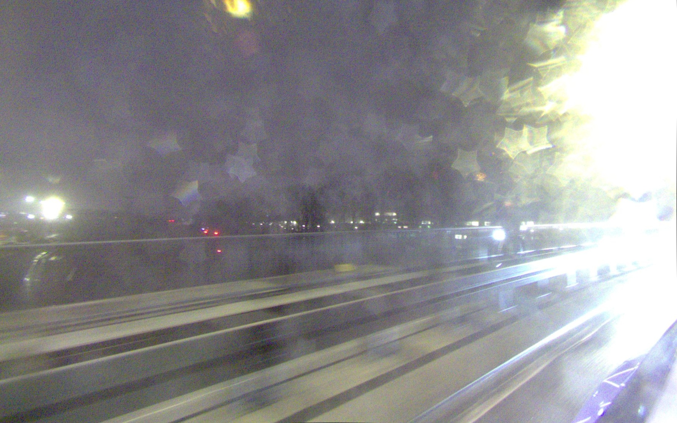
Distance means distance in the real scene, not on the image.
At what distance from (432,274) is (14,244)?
205 ft

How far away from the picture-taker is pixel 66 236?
13.1 feet

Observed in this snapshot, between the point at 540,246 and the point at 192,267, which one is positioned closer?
the point at 540,246

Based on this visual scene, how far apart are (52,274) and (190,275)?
63.5 meters

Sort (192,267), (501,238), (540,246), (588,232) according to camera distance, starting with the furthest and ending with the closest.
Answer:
(192,267) > (588,232) > (540,246) > (501,238)

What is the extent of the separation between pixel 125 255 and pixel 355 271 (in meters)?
64.3

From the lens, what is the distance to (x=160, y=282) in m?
55.4

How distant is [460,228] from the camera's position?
922 centimetres

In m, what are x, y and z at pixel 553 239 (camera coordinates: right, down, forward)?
(7.91, 1.12, 12.62)

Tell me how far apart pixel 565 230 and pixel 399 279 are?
152ft

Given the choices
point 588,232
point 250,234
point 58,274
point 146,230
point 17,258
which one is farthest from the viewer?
point 588,232

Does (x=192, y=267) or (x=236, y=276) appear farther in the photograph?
(x=192, y=267)

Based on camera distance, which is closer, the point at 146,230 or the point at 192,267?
the point at 146,230

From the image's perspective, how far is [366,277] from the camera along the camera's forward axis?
198ft

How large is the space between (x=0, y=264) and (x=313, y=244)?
165 inches

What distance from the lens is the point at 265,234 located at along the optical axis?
565cm

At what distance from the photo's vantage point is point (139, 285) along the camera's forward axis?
53.6 metres

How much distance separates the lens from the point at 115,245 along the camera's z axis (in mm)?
4279

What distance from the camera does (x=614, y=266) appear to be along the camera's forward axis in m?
8.31

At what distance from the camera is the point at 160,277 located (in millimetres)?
59741

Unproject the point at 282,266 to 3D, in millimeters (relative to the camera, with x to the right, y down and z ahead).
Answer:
(-10852, 12052, 73953)

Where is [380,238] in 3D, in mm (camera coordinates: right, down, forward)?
(989, 621, 7415)

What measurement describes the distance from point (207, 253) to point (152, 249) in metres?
0.73
